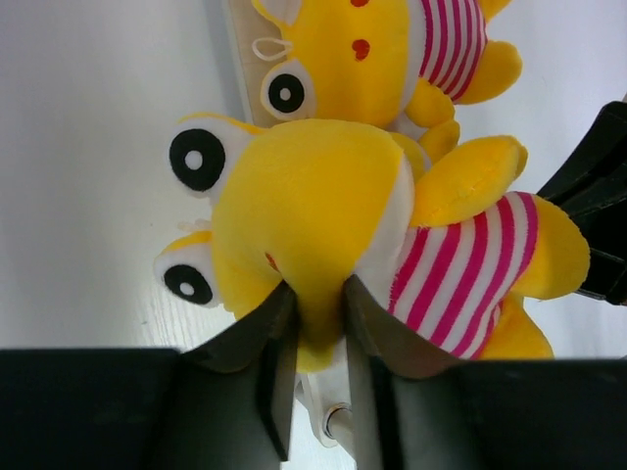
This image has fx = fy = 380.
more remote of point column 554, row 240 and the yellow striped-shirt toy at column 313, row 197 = point column 554, row 240
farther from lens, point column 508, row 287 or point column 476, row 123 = point column 476, row 123
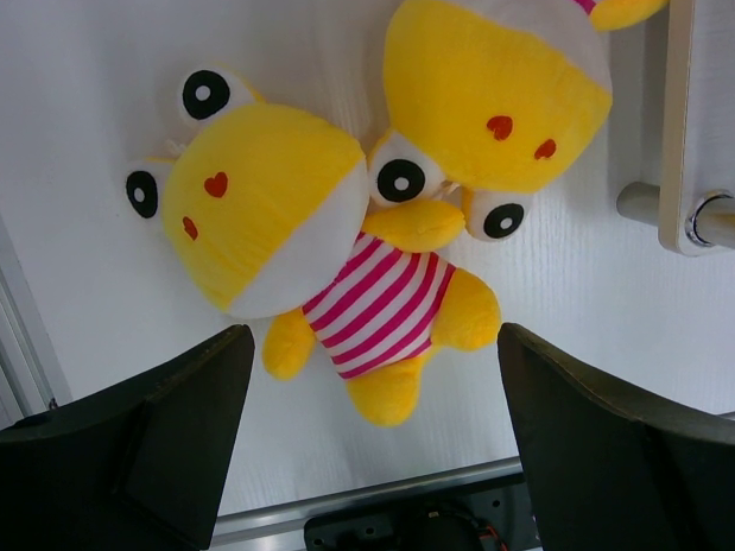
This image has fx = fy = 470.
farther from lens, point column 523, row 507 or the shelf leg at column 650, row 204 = point column 523, row 507
